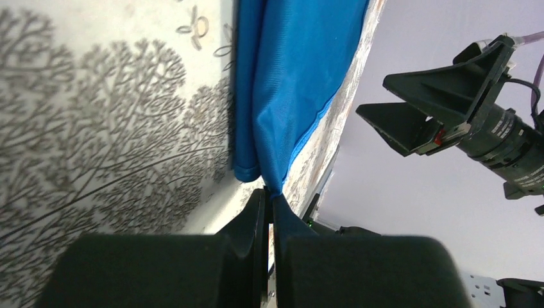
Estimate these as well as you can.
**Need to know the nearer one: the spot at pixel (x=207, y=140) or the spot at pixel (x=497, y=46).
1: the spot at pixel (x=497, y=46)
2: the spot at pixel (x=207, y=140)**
2

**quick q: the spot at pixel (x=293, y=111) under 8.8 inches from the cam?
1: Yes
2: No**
1

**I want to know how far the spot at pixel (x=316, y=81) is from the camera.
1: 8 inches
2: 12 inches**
1

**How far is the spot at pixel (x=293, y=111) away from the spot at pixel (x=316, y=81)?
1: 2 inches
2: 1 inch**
1

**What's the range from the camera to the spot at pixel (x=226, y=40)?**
4 inches

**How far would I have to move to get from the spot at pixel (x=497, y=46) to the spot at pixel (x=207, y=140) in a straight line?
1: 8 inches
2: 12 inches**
2

